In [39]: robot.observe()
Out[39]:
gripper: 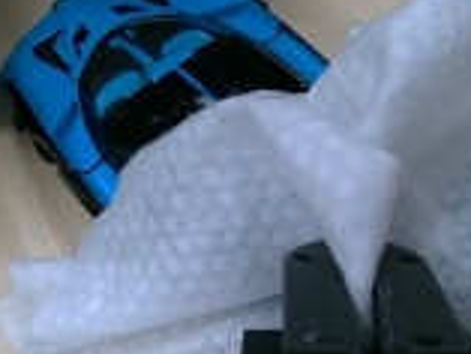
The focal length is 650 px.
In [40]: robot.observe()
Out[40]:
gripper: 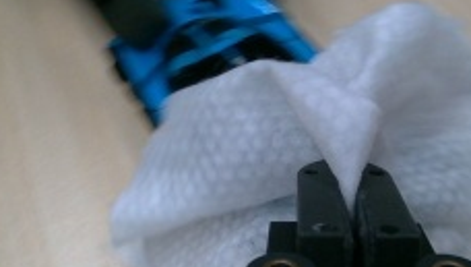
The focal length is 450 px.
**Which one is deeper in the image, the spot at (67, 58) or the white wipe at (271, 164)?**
The spot at (67, 58)

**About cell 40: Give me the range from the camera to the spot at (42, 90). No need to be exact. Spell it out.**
Twenty centimetres

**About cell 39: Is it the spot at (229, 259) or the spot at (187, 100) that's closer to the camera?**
The spot at (229, 259)

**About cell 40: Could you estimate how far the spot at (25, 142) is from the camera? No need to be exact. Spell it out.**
Nineteen centimetres

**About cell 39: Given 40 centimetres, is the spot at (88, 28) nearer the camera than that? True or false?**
True

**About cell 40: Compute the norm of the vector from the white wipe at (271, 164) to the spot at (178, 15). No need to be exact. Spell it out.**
Ten centimetres

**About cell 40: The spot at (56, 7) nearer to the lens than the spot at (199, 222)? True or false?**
False

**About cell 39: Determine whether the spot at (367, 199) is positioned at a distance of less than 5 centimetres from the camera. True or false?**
False

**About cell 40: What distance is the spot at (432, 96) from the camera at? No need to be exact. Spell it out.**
Eleven centimetres

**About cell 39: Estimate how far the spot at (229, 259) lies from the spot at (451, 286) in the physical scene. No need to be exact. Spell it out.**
Four centimetres

